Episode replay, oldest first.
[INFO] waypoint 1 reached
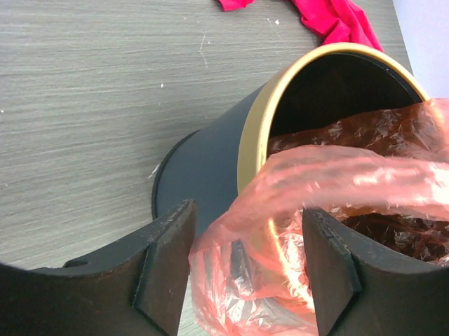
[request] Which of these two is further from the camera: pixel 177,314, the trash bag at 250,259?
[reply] the trash bag at 250,259
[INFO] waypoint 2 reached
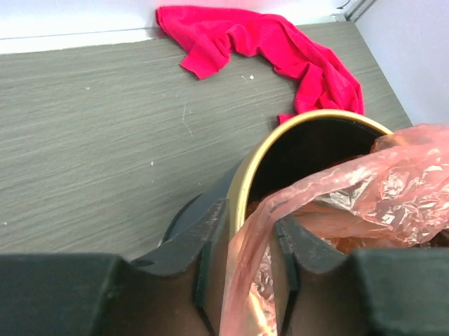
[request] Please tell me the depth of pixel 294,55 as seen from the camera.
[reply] 0.589 m
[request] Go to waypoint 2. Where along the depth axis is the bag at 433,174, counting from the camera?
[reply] 0.178 m
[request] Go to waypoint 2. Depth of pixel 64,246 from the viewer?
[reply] 0.388 m
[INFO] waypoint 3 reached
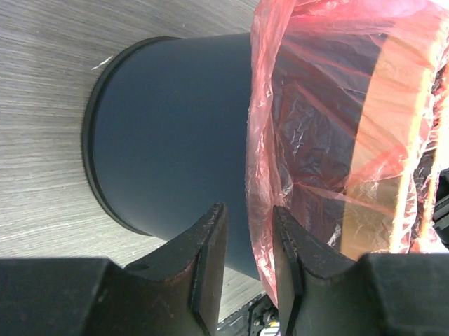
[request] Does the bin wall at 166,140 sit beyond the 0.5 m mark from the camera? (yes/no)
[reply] no
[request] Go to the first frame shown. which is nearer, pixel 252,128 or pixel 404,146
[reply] pixel 252,128
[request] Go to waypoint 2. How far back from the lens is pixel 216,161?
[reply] 0.498 m
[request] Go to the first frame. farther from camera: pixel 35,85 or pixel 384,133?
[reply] pixel 35,85
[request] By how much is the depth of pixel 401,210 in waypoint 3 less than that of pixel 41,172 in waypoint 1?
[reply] 0.233 m
